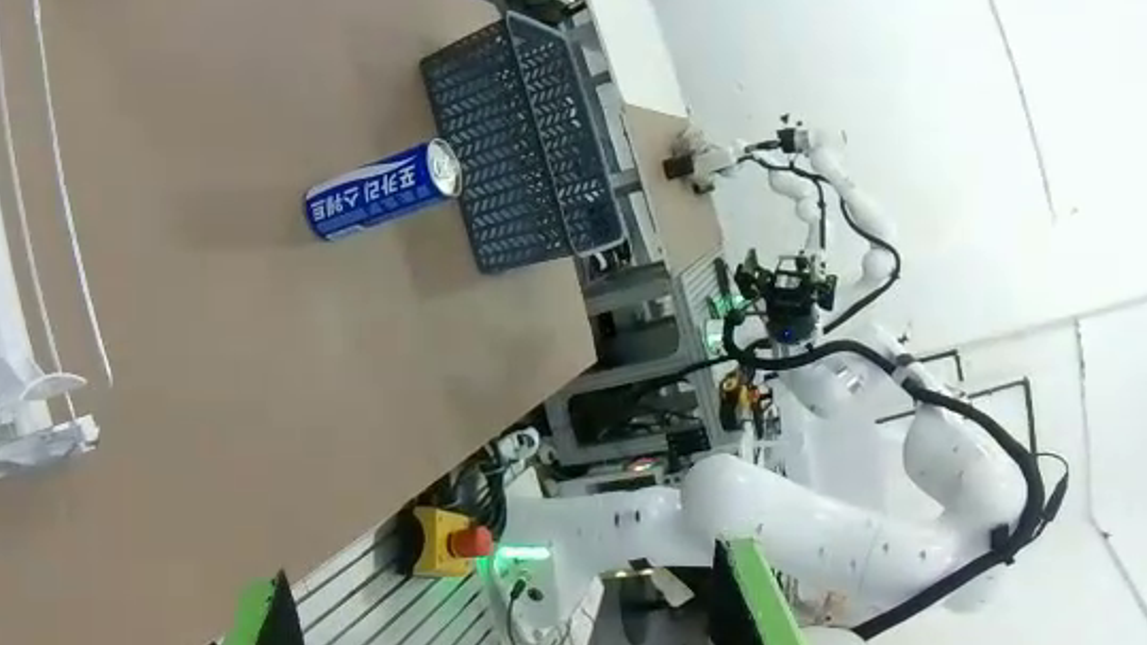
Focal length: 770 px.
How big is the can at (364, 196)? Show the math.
Real span ~ 14.2 cm
Opposite edges: (306, 218), (458, 163)
Apparent span = sqrt((458 - 306)**2 + (218 - 163)**2) = 162 px
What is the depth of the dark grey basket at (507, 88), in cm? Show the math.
Real span ~ 26.8 cm
Opposite edges: (491, 26), (555, 255)
Apparent span = sqrt((555 - 491)**2 + (255 - 26)**2) = 238 px
Depth = focal length * real span / apparent span = 770 * 26.8 / 238 = 86.7 cm
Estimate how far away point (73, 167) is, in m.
0.45
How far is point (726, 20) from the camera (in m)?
4.30
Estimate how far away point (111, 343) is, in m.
0.46
